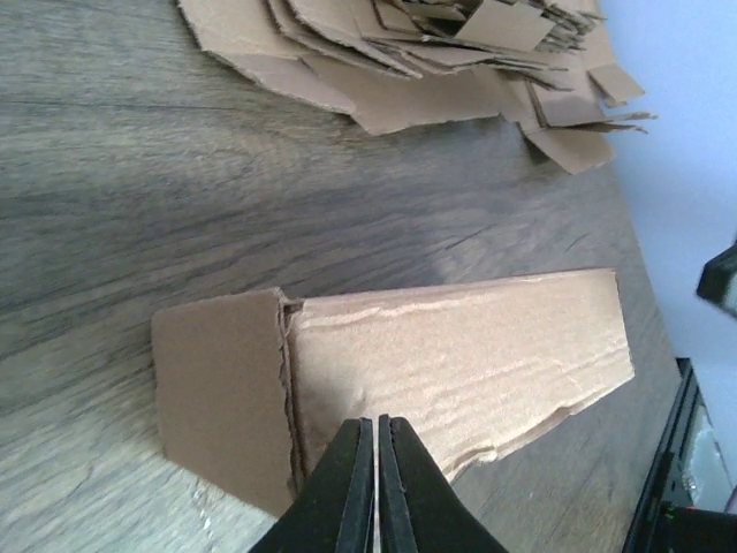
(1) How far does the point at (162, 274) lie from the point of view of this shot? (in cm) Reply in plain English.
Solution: The point at (162, 274) sits about 16.8 cm away.
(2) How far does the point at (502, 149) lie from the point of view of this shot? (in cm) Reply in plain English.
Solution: The point at (502, 149) sits about 38.3 cm away.
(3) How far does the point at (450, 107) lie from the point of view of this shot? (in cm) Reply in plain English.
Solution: The point at (450, 107) sits about 29.8 cm away.
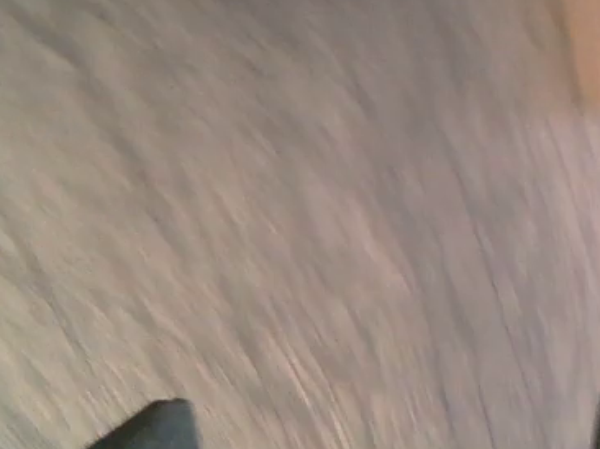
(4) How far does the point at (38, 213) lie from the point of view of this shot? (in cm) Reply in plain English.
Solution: The point at (38, 213) sits about 17.8 cm away.
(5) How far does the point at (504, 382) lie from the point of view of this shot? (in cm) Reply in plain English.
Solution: The point at (504, 382) sits about 28.9 cm away.
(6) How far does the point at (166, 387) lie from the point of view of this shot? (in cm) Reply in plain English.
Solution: The point at (166, 387) sits about 20.1 cm away.
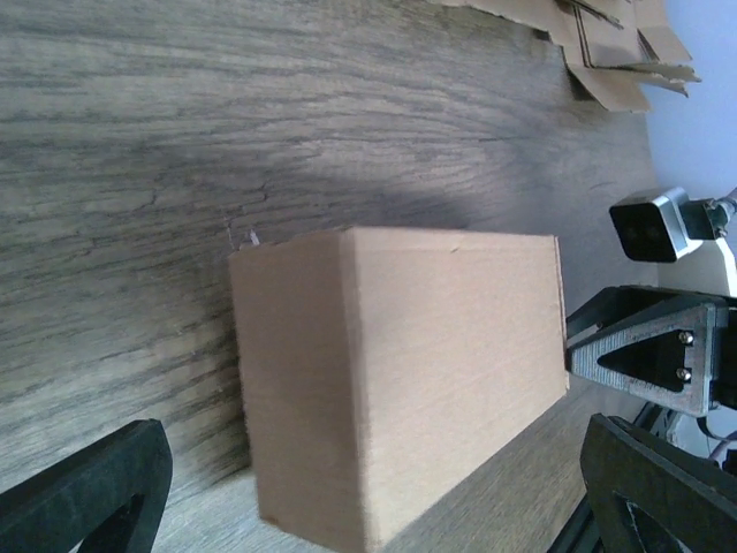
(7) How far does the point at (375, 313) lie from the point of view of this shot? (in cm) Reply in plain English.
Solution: The point at (375, 313) sits about 13.0 cm away.
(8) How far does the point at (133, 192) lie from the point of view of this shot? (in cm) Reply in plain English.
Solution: The point at (133, 192) sits about 15.3 cm away.
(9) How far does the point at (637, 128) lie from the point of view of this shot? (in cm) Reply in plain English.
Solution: The point at (637, 128) sits about 56.7 cm away.
